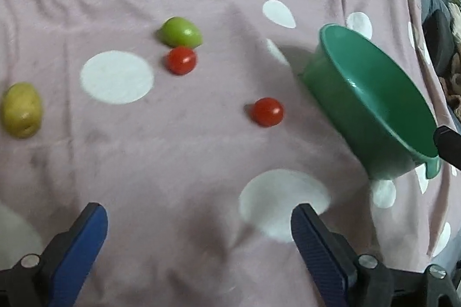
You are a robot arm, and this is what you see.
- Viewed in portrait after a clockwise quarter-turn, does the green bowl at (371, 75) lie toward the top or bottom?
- Bottom.
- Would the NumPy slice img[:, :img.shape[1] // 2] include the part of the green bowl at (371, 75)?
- No.
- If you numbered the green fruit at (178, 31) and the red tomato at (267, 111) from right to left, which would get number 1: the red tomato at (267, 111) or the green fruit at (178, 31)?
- The red tomato.
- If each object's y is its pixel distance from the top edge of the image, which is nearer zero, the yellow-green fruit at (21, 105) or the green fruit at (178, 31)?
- The green fruit.
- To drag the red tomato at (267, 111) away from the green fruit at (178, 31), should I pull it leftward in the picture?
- No.
